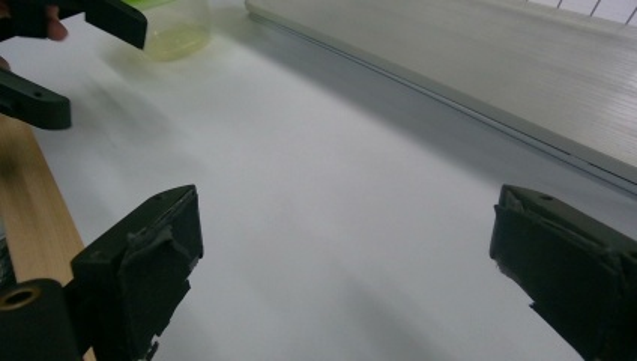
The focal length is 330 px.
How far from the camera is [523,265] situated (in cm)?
8.0

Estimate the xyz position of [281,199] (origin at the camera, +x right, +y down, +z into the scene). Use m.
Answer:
(-0.022, 0.011, 0.201)

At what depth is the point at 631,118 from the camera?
19.3cm

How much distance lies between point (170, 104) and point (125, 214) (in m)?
0.109

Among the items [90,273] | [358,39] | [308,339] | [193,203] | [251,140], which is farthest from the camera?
[358,39]

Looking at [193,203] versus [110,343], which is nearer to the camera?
[110,343]

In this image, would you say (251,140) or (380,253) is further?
(251,140)

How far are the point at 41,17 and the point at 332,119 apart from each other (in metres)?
0.214

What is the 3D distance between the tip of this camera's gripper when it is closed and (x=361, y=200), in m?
0.083

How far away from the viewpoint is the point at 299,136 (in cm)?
23.5

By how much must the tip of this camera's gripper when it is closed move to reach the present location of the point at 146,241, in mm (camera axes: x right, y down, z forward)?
(-44, 4, -45)

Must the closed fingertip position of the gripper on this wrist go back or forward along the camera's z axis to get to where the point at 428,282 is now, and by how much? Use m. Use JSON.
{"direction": "forward", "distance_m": 0.046}

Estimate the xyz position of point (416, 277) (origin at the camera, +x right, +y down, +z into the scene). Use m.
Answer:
(0.049, 0.047, 0.161)

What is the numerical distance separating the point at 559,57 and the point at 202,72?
0.290 m

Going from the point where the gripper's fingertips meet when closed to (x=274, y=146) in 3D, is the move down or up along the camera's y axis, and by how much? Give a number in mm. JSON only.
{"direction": "up", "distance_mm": 33}

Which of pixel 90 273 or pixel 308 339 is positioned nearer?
pixel 90 273

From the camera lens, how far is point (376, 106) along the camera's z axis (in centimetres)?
24.6

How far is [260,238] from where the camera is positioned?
186mm

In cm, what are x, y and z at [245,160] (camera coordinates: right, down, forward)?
(-4.9, -1.5, 22.6)

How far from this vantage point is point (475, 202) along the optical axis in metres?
0.184

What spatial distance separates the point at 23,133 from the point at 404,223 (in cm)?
33.6

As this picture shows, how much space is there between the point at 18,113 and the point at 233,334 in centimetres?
15.4

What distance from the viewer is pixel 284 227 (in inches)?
7.40

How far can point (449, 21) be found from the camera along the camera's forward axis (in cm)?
28.3

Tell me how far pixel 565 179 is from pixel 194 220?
204mm

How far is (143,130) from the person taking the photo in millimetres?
255

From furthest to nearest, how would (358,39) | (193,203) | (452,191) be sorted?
(358,39) > (452,191) > (193,203)
